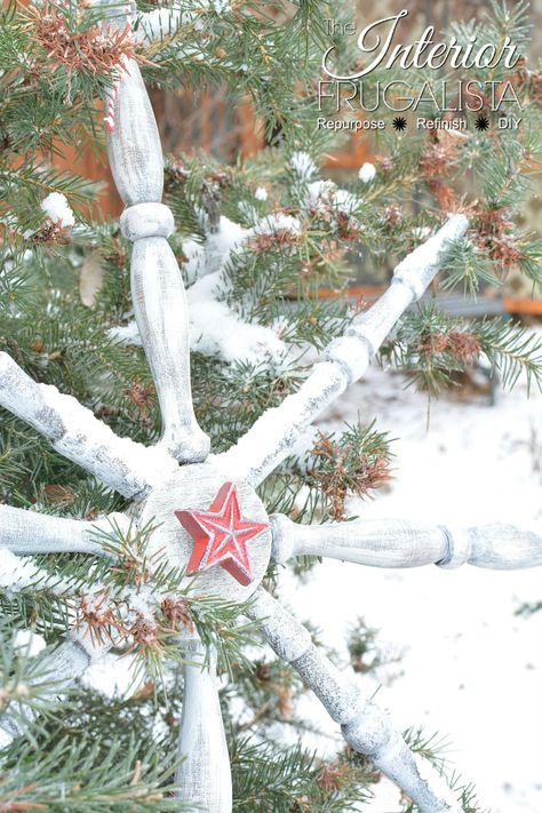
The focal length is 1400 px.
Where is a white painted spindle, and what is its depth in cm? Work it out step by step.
Pixel: (154, 261)
Edges: (124, 21), (185, 460)
Span in pixels = sqrt((185 - 124)^2 + (460 - 21)^2) = 443 px
Actual span ≈ 29.8 cm
Depth = focal length * actual span / span in pixels = 1400 * 29.8 / 443 = 94.2 cm
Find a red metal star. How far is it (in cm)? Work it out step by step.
Pixel: (221, 535)
Edges: (221, 487), (245, 586)
Span in pixels = sqrt((245 - 221)^2 + (586 - 487)^2) = 102 px
Actual span ≈ 6.3 cm
Depth = focal length * actual span / span in pixels = 1400 * 6.3 / 102 = 86.5 cm
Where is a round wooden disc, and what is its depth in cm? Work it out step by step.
Pixel: (181, 541)
Edges: (166, 480), (254, 590)
Span in pixels = sqrt((254 - 166)^2 + (590 - 480)^2) = 141 px
Actual span ≈ 8.9 cm
Depth = focal length * actual span / span in pixels = 1400 * 8.9 / 141 = 88.4 cm
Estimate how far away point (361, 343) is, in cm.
99.5
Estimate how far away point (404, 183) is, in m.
1.19
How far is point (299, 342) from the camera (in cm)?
113.1
